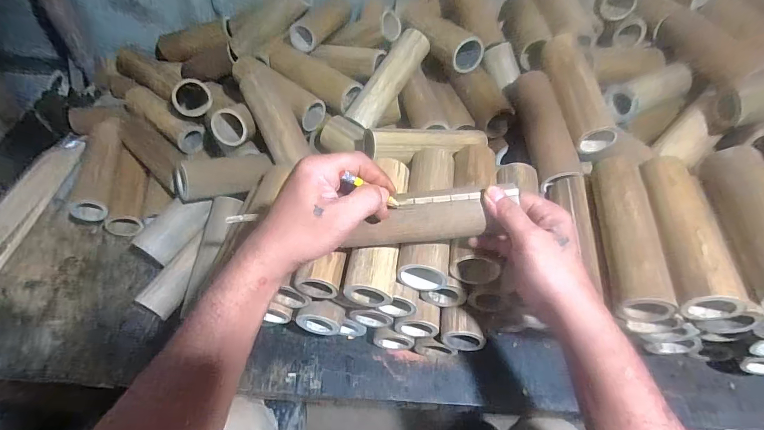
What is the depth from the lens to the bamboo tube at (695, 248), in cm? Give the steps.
Opposite edges: (672, 157), (718, 319)
Physical size across the view ≈ 17.3 cm
Size in pixels = √((718 - 672)² + (319 - 157)²) = 168 px
Focal length ≈ 380 px
Distance = focal length · physical size / size in pixels = 380 · 17.3 / 168 = 39.1 cm
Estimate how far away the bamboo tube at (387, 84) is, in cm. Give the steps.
Opposite edges: (422, 33), (358, 123)
Physical size across the view ≈ 17.7 cm
Size in pixels = √((422 - 358)² + (123 - 33)²) = 110 px
Distance = focal length · physical size / size in pixels = 380 · 17.7 / 110 = 61.1 cm
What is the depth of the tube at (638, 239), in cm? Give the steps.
Opposite edges: (605, 158), (650, 323)
Physical size across the view ≈ 17.8 cm
Size in pixels = √((650 - 605)² + (323 - 158)²) = 171 px
Distance = focal length · physical size / size in pixels = 380 · 17.8 / 171 = 39.6 cm
